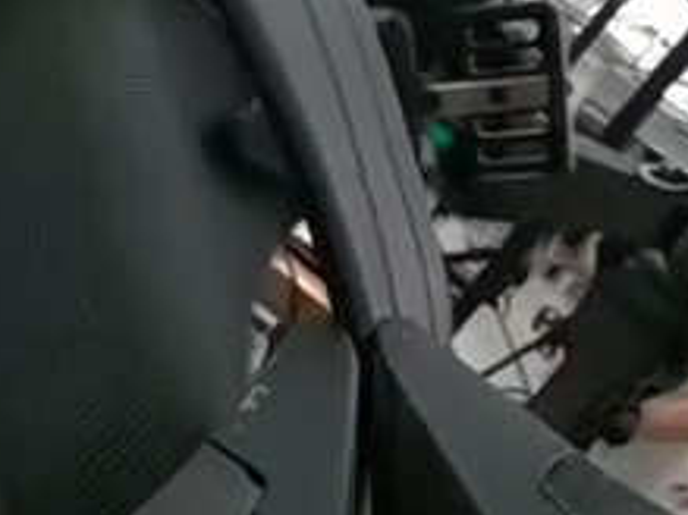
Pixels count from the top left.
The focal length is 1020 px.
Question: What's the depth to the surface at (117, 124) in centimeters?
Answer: About 16.2 centimeters.

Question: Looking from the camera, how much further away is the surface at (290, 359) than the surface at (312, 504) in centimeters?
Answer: About 2.7 centimeters further away.

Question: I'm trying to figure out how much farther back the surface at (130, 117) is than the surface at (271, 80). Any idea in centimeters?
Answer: The gap is 4.7 centimeters.

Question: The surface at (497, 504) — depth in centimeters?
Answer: Roughly 6.8 centimeters.

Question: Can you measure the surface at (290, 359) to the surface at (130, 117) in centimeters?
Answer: It comes to 8.3 centimeters.

